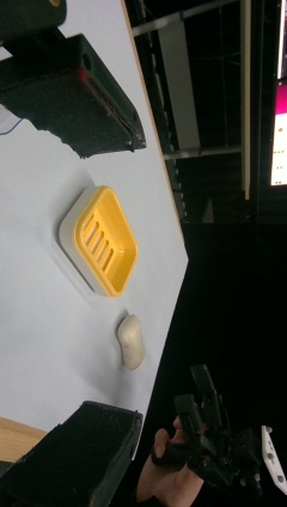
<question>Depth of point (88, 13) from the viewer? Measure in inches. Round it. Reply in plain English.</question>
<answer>12 inches or so.</answer>
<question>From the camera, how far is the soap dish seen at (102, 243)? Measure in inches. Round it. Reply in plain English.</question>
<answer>Looks like 14 inches.</answer>
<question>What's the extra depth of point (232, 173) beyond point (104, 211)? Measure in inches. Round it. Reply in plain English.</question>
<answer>It's 73 inches farther away.</answer>
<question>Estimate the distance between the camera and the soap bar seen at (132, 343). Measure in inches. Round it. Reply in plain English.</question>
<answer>16 inches from the camera.</answer>
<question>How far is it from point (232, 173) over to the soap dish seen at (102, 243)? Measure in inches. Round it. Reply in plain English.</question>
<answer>I get 83 inches.</answer>
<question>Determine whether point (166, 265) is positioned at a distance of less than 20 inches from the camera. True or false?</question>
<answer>False.</answer>
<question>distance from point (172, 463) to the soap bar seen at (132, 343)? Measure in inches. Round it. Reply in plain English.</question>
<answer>I'd say 7 inches.</answer>
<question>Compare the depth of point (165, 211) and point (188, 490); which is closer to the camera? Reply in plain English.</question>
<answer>That would be point (188, 490).</answer>
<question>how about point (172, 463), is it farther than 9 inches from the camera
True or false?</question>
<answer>True.</answer>
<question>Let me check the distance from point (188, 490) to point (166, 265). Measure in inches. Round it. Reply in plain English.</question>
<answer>Around 16 inches, point to point.</answer>
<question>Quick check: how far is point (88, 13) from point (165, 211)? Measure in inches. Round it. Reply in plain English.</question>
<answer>They're about 14 inches apart.</answer>
